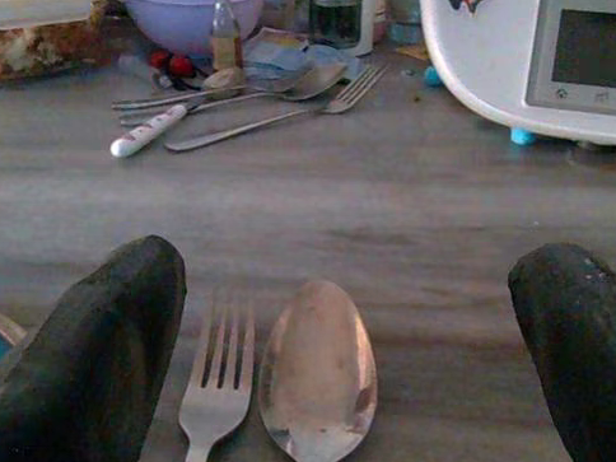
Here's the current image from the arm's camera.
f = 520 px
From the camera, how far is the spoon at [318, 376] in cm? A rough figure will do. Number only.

18

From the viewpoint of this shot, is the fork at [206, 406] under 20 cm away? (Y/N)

Y

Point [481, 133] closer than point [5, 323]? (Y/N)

N

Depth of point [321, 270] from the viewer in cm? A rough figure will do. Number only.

23

